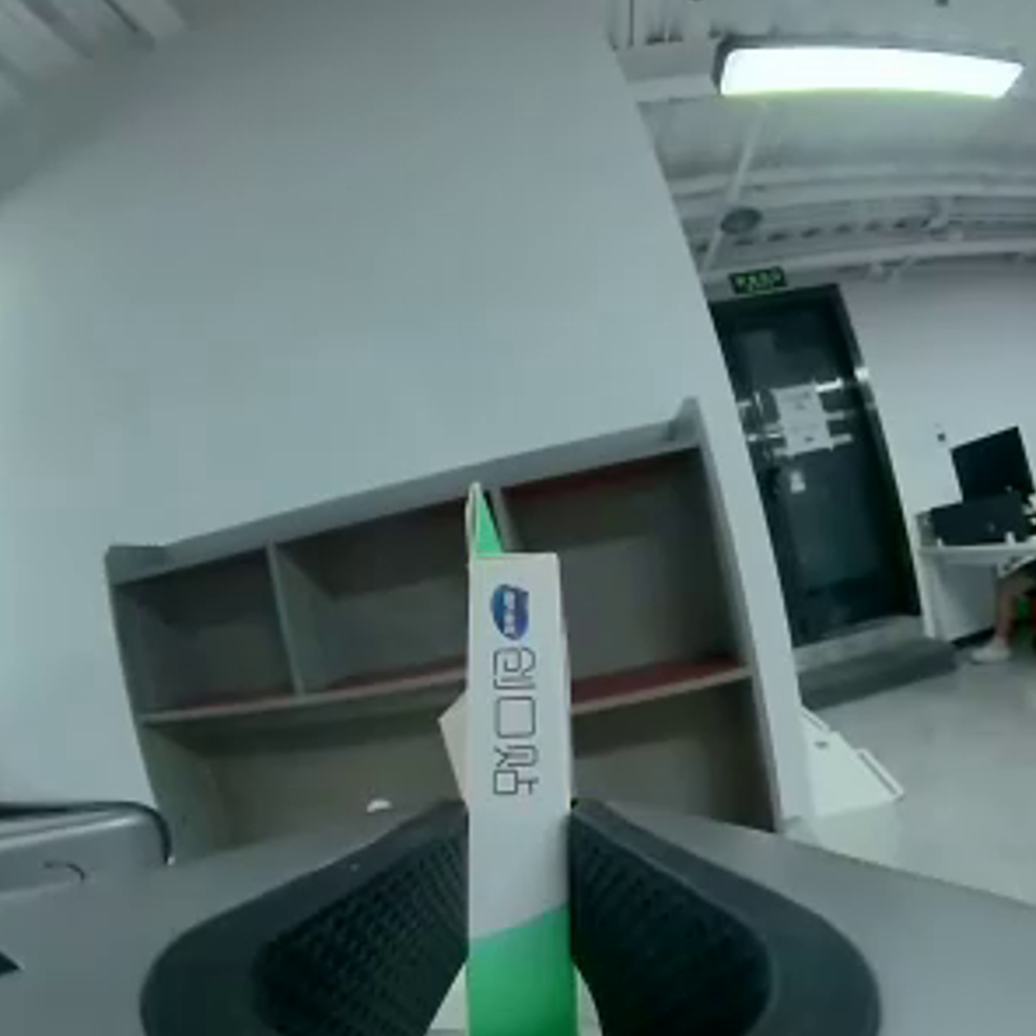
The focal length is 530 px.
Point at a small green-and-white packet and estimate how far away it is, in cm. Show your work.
Pixel: (516, 761)
Edge pixels: (463, 770), (568, 769)
Size in pixels = √((568 − 463)² + (770 − 769)²) = 105 px
True size ≈ 2.2 cm
Distance = focal length × true size / size in pixels = 530 × 2.2 / 105 = 11.1 cm
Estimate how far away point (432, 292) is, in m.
0.76
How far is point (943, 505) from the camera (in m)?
2.57
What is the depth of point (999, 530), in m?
2.19
